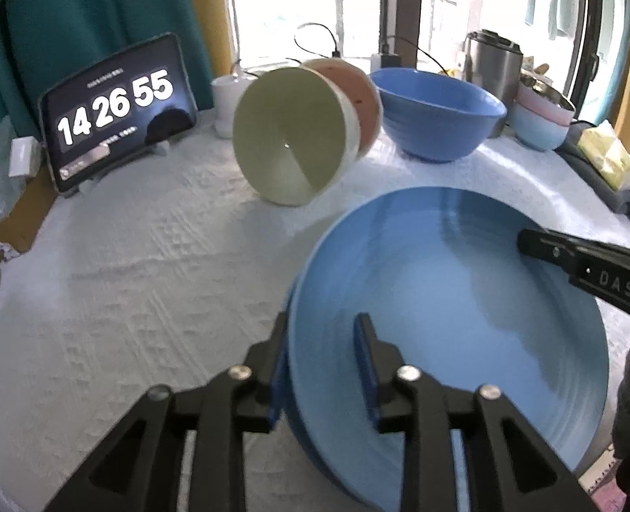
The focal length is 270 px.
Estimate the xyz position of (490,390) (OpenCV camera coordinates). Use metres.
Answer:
(0.054, 0.042, 0.064)

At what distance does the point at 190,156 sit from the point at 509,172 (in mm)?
406

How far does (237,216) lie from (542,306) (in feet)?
0.832

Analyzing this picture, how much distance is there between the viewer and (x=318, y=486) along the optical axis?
104 mm

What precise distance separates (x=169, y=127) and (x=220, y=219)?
0.211 meters

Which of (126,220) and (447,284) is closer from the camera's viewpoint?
(447,284)

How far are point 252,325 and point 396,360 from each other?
0.349 feet

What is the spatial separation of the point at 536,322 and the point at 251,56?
2.011 metres

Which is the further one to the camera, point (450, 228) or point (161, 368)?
point (450, 228)

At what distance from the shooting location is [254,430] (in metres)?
0.066

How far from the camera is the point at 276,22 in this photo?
50.84 inches

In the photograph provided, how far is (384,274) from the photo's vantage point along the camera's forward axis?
15.7cm

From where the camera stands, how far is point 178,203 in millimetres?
246

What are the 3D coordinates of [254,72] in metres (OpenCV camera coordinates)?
(-0.090, -0.271, 0.330)

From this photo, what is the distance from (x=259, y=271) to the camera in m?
0.194

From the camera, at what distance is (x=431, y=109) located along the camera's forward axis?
199mm

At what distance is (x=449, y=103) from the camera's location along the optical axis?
0.290 metres

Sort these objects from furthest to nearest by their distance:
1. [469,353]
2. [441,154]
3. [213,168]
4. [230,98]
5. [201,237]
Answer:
[230,98] > [213,168] > [441,154] > [201,237] > [469,353]

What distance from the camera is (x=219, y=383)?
0.072 meters

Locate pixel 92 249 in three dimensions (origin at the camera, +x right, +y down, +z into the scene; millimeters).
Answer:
(-228, -6, 211)

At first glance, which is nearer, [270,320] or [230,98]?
[270,320]

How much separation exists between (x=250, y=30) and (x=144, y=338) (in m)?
1.931

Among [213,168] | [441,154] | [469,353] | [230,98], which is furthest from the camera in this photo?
[230,98]
